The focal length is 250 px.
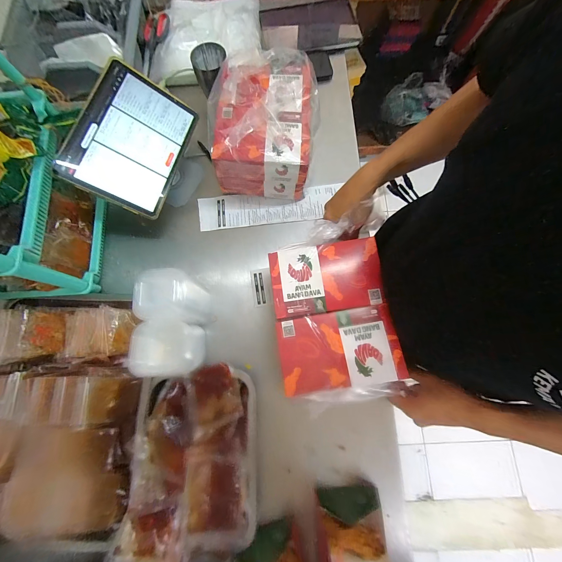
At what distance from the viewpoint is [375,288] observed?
0.393m

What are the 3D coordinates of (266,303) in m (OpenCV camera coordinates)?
(-0.030, 0.046, 0.513)

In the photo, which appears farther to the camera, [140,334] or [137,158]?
[137,158]

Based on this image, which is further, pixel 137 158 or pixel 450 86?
pixel 450 86

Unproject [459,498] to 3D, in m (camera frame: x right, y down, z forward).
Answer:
(0.841, 1.027, 1.200)

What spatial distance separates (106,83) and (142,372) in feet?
1.717

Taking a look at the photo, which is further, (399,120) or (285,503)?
(399,120)

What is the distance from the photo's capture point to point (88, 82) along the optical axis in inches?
23.47

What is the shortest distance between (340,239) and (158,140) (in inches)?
16.35

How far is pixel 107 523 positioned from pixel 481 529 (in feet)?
5.152

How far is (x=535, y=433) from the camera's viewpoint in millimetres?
301

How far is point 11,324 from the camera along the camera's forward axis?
41.4 cm

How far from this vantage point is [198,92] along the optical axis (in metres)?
0.661

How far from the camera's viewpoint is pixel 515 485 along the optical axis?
120.7cm

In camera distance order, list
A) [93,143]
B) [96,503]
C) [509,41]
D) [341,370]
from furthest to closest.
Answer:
1. [509,41]
2. [93,143]
3. [96,503]
4. [341,370]

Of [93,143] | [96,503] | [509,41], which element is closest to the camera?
[96,503]

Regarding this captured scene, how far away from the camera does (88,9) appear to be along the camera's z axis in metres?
0.603

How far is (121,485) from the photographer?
1.352 feet

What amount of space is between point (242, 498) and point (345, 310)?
0.333 m

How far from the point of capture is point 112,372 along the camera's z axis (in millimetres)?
453

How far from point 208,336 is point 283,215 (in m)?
0.300

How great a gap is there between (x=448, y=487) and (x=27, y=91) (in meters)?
1.951

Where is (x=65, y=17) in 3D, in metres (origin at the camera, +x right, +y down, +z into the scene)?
(-0.516, -0.633, 0.610)
